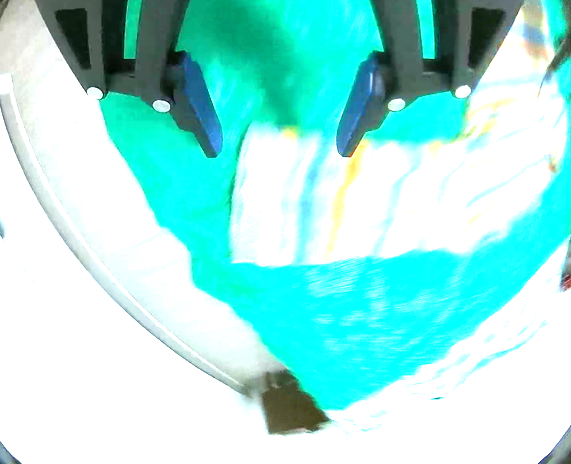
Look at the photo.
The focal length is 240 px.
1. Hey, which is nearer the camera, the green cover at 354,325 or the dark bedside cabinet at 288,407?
green cover
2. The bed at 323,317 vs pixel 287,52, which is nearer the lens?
pixel 287,52
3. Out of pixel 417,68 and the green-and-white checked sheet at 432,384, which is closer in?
pixel 417,68
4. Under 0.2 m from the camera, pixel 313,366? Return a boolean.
False
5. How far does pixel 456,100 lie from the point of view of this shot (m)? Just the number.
0.173
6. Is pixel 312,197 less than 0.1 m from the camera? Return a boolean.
False
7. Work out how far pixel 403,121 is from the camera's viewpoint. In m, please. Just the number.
0.174
